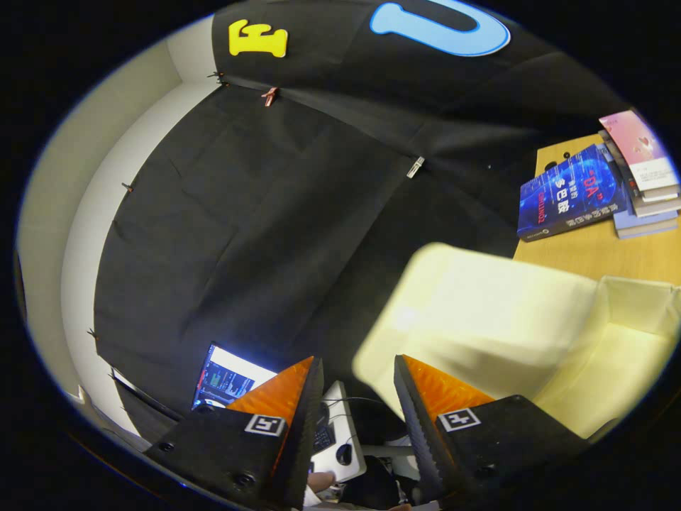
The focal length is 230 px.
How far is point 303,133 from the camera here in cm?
77.6

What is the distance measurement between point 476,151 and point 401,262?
0.519m

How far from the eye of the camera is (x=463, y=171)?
2.306 feet

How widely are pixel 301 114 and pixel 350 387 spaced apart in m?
1.230

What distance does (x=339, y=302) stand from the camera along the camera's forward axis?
74.5cm

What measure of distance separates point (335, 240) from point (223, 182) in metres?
0.485

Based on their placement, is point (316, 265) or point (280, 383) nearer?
point (280, 383)

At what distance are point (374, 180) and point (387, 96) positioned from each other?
36.4cm

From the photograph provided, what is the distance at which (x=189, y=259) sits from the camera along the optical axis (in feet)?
2.317

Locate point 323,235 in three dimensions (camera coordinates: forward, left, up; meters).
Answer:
(0.760, 0.058, 0.074)

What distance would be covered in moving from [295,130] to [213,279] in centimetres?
69.6

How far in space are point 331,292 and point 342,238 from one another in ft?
0.673

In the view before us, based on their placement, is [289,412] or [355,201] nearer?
[289,412]

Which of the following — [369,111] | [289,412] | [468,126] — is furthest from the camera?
[369,111]

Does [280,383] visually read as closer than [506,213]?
Yes

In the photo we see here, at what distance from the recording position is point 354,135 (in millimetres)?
796

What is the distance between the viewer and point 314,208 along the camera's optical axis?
76.0 centimetres

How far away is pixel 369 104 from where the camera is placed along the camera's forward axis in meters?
0.671

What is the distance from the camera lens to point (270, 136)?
2.525ft

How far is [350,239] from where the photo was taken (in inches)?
30.04

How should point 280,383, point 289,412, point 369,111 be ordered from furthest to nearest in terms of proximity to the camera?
1. point 369,111
2. point 280,383
3. point 289,412

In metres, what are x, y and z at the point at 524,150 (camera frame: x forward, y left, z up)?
(0.479, -0.558, 0.387)

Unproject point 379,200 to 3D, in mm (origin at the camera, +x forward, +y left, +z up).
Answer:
(782, -134, 221)
